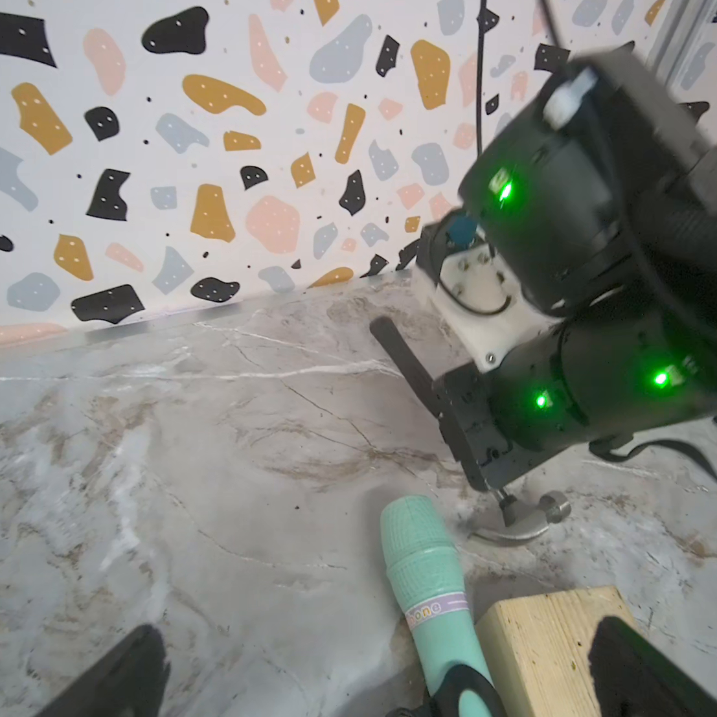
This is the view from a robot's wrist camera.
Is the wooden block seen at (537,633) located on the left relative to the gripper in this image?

No

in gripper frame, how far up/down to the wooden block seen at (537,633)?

12.7 centimeters down

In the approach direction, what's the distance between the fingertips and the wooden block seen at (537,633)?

9.5 centimeters

